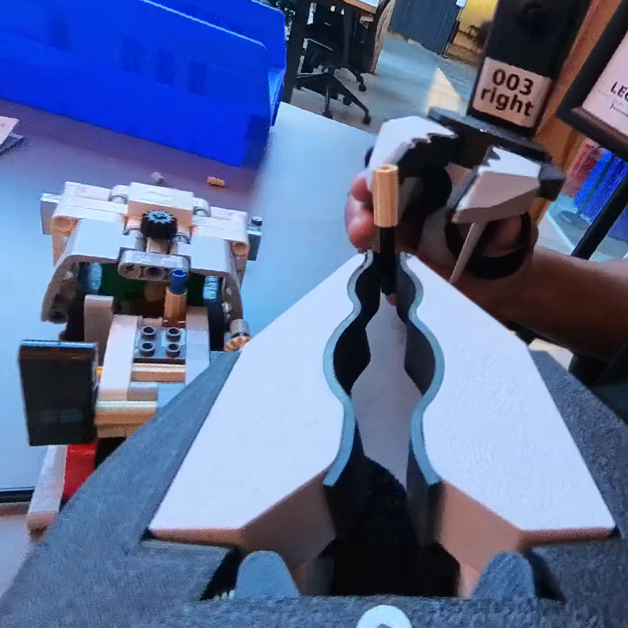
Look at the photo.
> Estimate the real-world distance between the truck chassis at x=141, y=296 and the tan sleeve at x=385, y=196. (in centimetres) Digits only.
11.4
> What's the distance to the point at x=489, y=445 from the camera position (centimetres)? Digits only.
7.2
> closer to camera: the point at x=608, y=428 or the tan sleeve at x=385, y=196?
point at x=608, y=428
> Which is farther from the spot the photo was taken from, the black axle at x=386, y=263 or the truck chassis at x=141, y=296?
truck chassis
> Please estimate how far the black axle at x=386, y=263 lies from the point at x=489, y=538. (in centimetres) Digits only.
8.5
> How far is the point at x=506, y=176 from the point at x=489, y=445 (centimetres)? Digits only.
13.4
